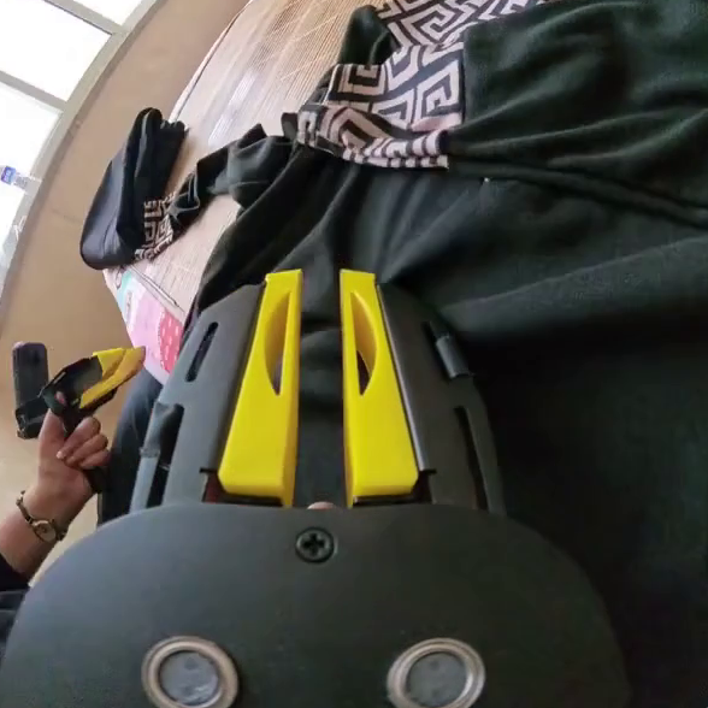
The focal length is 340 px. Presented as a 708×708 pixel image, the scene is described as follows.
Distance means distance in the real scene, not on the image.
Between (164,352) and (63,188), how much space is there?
1.408 metres

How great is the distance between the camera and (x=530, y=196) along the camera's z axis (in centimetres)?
14.6

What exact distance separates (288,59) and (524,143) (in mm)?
517

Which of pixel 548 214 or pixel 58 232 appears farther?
pixel 58 232

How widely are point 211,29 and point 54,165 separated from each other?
42.40 inches

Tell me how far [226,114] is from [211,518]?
72.5 cm

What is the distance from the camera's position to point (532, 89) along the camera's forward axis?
0.481 ft

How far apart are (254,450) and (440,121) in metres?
0.225

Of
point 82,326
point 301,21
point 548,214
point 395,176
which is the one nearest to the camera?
point 548,214

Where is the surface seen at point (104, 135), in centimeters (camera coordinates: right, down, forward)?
(-116.1, -97.1, 106.5)

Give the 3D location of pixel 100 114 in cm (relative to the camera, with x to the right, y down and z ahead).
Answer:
(-117.6, -106.3, 101.1)

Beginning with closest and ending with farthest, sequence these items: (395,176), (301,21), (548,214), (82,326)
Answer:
(548,214) < (395,176) < (301,21) < (82,326)

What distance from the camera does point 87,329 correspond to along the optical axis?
1392mm

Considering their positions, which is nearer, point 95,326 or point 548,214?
point 548,214

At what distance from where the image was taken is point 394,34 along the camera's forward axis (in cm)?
22.9

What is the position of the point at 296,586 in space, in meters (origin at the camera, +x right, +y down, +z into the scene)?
(-0.008, 0.036, 0.046)

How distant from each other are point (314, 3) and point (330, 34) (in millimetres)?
221

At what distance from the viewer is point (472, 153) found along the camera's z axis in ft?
0.533

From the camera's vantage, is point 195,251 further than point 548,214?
Yes

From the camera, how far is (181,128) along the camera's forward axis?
0.684 m

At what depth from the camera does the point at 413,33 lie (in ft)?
0.724

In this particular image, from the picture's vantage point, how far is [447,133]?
166mm

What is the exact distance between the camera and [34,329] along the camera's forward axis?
3.956ft
